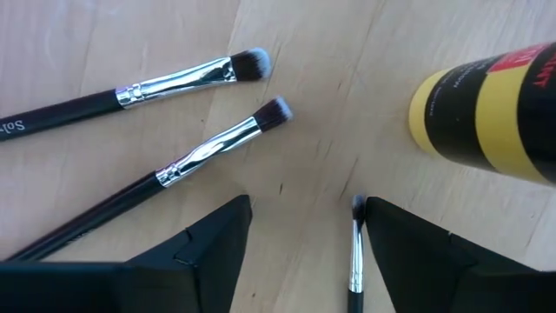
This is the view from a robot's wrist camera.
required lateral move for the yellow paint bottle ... Right.
